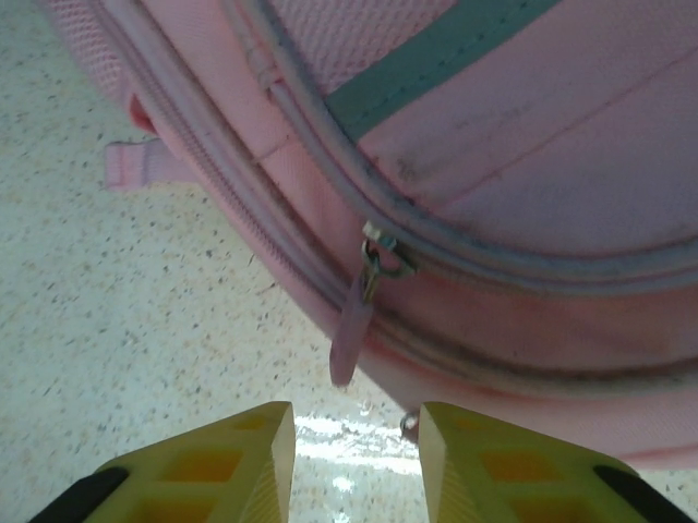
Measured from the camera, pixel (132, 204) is 0.24 metres away.
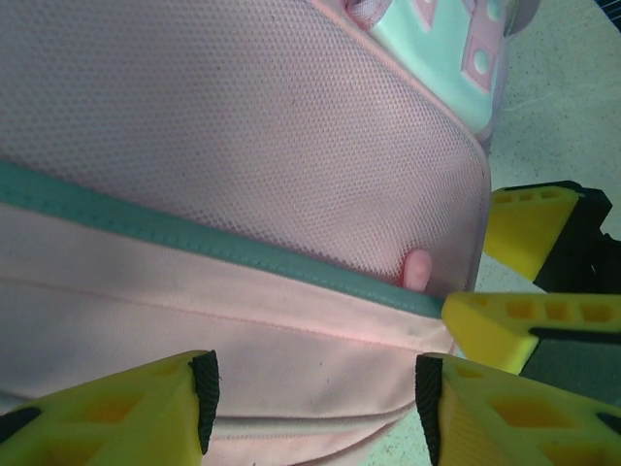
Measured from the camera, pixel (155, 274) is 0.11 metres away.
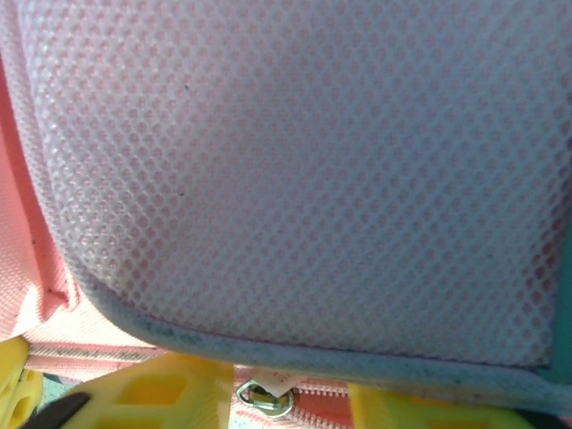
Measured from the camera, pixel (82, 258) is 0.07 metres away.
